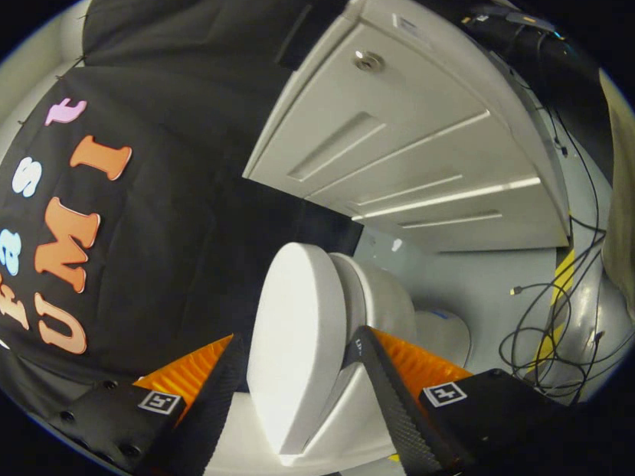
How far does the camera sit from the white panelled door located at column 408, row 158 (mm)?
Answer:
274 millimeters
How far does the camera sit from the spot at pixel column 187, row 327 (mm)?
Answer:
988 millimeters
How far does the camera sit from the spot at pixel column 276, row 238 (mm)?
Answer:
1168 millimeters
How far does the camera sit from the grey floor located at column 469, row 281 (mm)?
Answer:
561 millimeters
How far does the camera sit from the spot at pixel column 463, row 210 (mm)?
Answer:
349 millimeters
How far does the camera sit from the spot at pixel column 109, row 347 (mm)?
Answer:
795 millimeters
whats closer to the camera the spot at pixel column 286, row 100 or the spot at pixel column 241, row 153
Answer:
The spot at pixel column 286, row 100
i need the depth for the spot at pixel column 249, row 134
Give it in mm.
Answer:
1080 millimeters
